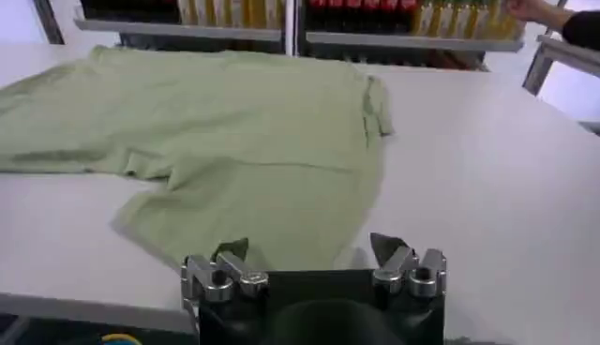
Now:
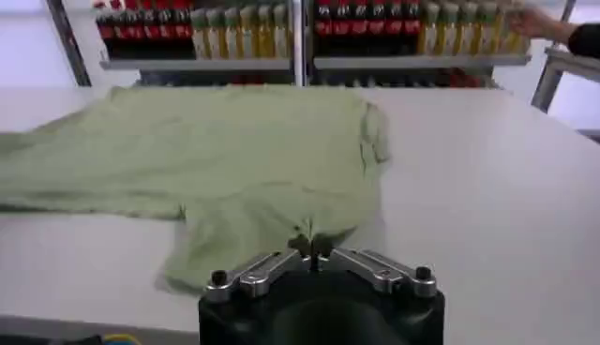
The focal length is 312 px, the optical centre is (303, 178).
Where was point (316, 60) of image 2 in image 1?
[308, 33]
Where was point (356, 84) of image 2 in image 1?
[348, 60]
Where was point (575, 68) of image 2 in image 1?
[566, 58]
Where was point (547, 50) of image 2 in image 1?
[539, 37]
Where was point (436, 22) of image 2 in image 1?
[433, 2]
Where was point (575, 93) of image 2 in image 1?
[559, 84]
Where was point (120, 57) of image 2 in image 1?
[98, 16]
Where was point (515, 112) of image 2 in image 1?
[510, 97]
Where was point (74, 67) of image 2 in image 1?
[44, 22]
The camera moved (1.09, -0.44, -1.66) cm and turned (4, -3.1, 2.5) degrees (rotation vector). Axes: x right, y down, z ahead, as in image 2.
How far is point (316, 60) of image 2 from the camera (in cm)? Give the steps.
In image 1: (308, 33)
Lens distortion: small
With the camera's turn undone = (308, 33) rotated by (-4, 3.1, -2.5) degrees = (319, 58)
Shift in x = 319 − 316 = 3 px, too small to triangulate
Depth ≈ 133.4 cm
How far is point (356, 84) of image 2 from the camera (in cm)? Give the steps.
In image 1: (348, 60)
Lens distortion: small
With the camera's turn undone = (348, 60) rotated by (-4, 3.1, -2.5) degrees = (359, 81)
Shift in x = 359 − 356 = 3 px, too small to triangulate
Depth ≈ 146.2 cm
